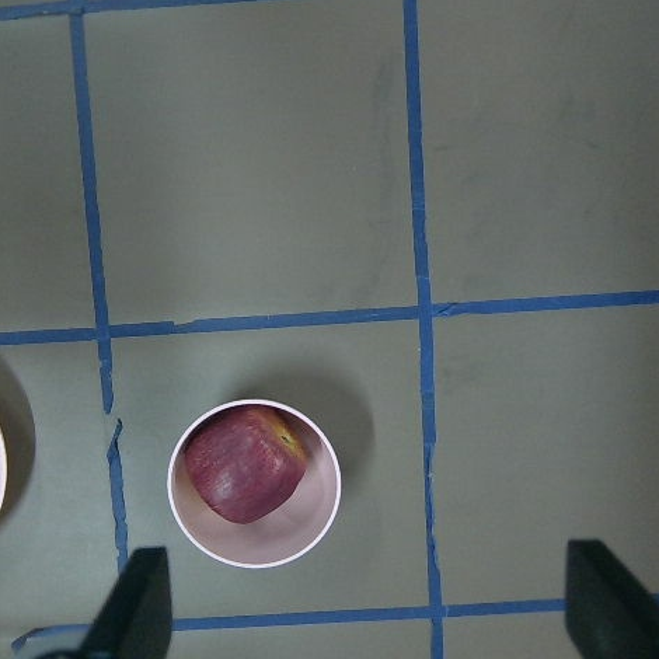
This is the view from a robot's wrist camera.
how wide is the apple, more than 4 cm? yes
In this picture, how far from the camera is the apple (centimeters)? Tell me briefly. 46.0 cm, roughly.
